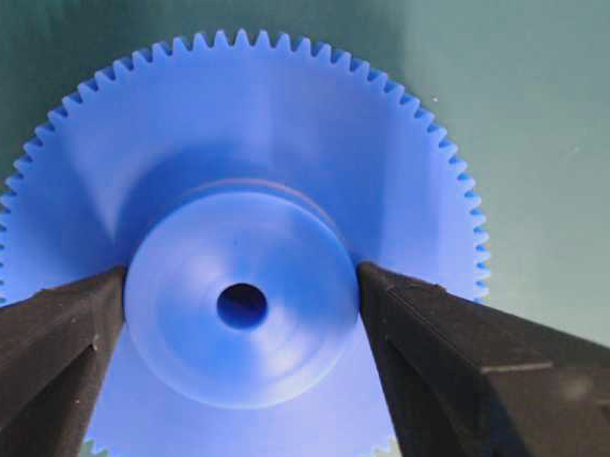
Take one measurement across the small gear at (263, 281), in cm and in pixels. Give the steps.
True span ≈ 12.9 cm
Edges: (122, 59), (372, 452)
Span in pixels = sqrt((372 - 122)^2 + (452 - 59)^2) = 466 px
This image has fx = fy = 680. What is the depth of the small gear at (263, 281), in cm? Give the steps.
Distance = focal length * true span / span in pixels = 680 * 12.9 / 466 = 18.8 cm
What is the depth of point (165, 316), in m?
0.17
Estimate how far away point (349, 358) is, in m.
0.19
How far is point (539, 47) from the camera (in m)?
0.18
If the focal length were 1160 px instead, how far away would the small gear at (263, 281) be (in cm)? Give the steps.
Distance = focal length * true span / span in pixels = 1160 * 12.9 / 466 = 32.1 cm
